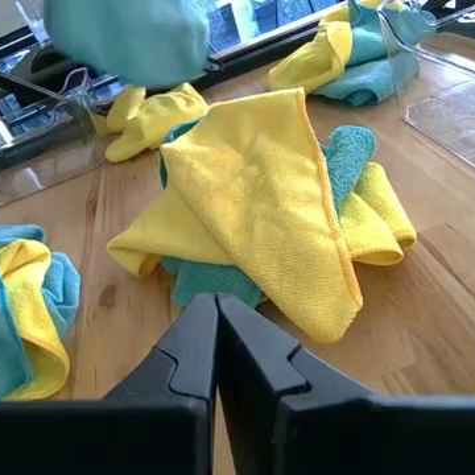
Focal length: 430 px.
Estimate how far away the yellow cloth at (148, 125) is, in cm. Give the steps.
Real span ≈ 15.4 cm
Opposite edges: (106, 155), (196, 92)
Apparent span = √((196 − 106)² + (155 − 92)²) = 110 px
Distance = focal length × real span ÷ apparent span = 430 × 15.4 ÷ 110 = 60.2 cm
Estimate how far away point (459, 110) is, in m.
0.405
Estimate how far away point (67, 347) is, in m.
0.342
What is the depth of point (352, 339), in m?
0.258
